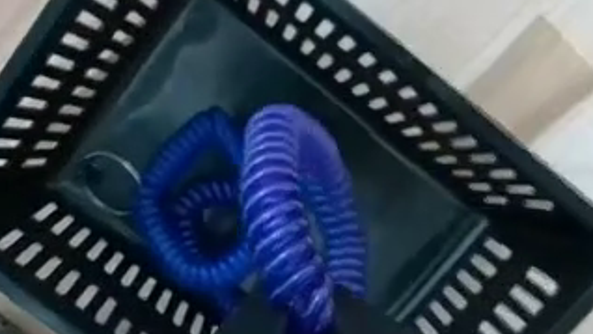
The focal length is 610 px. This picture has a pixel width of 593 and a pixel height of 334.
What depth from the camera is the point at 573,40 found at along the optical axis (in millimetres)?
210

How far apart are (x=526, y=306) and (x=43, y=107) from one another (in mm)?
148

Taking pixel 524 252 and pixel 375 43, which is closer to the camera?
pixel 375 43

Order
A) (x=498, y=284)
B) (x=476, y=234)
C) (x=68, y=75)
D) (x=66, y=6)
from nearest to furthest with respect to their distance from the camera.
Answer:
(x=66, y=6) < (x=68, y=75) < (x=498, y=284) < (x=476, y=234)

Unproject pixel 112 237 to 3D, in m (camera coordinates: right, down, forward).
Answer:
(-0.063, 0.024, 0.202)

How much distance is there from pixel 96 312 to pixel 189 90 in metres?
0.079

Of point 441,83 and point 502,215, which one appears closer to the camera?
point 441,83

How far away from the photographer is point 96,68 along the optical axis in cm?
17.9

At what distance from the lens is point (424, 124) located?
176 millimetres

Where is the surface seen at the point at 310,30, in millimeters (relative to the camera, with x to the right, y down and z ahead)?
(3, -37, 171)

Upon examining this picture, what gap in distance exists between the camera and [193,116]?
20.0 centimetres

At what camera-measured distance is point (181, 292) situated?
0.650ft

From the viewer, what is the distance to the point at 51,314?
15.5 cm

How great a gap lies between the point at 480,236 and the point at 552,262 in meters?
0.035

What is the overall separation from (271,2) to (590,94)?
0.373 ft

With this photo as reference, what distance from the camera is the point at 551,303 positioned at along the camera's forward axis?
170 mm

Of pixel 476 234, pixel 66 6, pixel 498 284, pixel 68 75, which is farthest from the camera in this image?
pixel 476 234

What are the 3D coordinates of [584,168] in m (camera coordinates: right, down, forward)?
(0.097, 0.001, 0.215)

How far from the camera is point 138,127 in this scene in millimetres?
202

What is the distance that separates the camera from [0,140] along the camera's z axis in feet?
0.523

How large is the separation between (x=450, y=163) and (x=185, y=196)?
3.31 inches

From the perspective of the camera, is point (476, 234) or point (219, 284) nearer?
point (219, 284)
